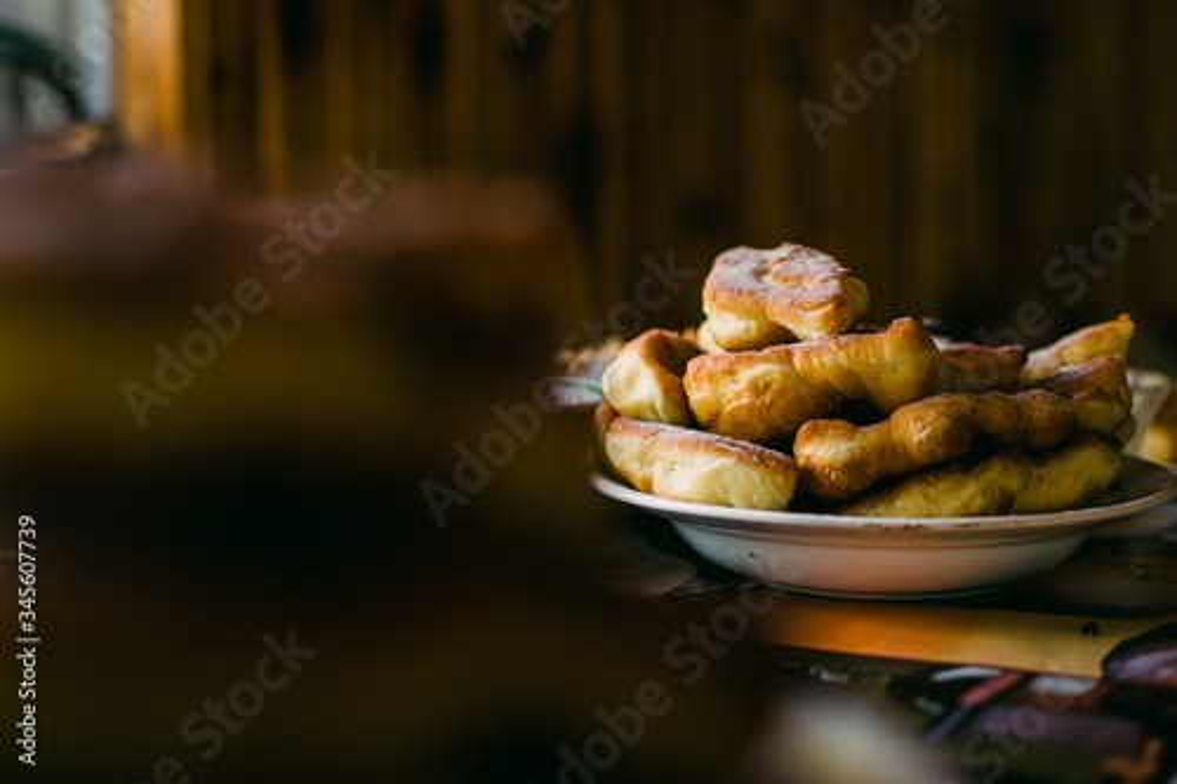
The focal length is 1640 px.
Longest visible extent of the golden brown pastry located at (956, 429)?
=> 4.9 inches
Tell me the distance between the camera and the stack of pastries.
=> 25.2 inches
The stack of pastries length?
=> 7.9 inches
